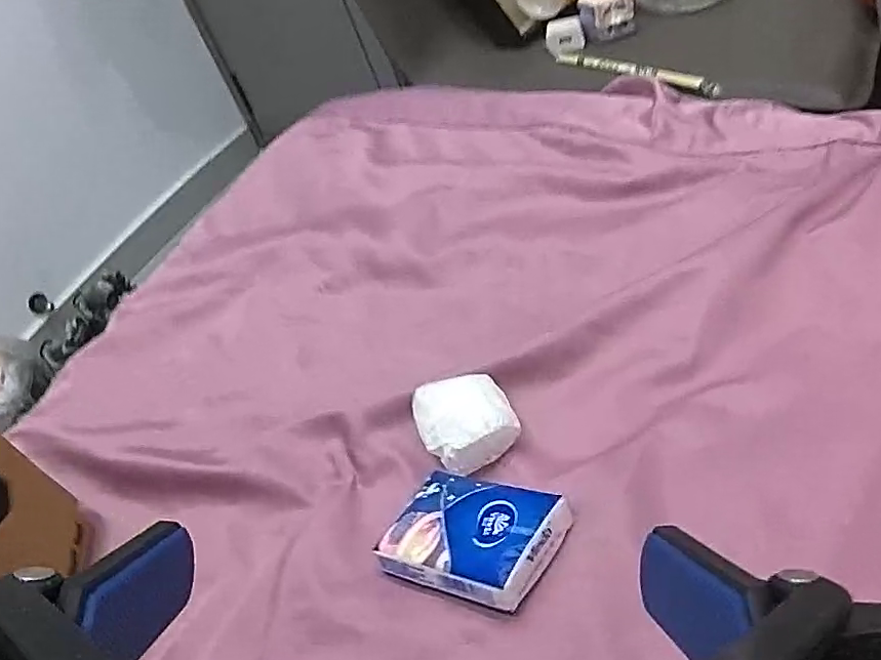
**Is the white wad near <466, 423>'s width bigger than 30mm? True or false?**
True

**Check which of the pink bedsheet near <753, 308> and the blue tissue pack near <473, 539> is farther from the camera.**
The pink bedsheet

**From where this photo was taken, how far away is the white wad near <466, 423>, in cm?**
35.1cm

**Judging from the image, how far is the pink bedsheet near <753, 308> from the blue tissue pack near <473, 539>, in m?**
0.179m

